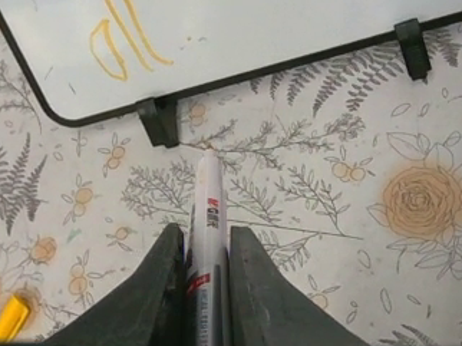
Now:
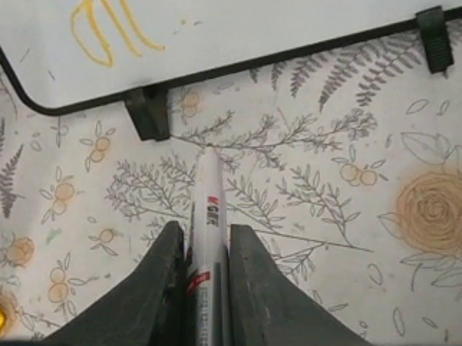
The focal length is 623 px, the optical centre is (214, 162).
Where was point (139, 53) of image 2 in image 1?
[151, 68]
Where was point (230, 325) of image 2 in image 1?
on the gripper
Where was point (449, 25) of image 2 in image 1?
[427, 36]
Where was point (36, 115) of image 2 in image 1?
[58, 128]
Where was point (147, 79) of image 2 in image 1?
[158, 91]
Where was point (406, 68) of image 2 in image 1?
[391, 76]
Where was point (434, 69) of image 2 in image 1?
[414, 76]
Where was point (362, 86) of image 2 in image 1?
[351, 94]
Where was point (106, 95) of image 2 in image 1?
[122, 106]
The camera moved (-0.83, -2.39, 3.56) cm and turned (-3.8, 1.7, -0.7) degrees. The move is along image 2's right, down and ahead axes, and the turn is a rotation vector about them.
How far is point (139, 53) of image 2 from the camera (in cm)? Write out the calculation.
In image 1: (151, 68)
Lens distortion: small
Without the rotation = (151, 68) rotated by (3.8, -1.7, 0.7) degrees = (133, 24)
Parallax in y = 24 - 53 = -29 px
Pixels from centre = 24 - 162 = -138 px
Depth = (focal length × move down - pixels from centre × move ahead) / parallax = (623 × (-2.39) - (-138) × 3.56) / (-29) = (-1488.97 - (-491.28)) / (-29) = -997.69 / (-29) = 34.4 cm
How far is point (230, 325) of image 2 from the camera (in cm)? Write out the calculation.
In image 1: it moves with the camera, so can't triangulate
Estimated depth ≈ 11.4 cm
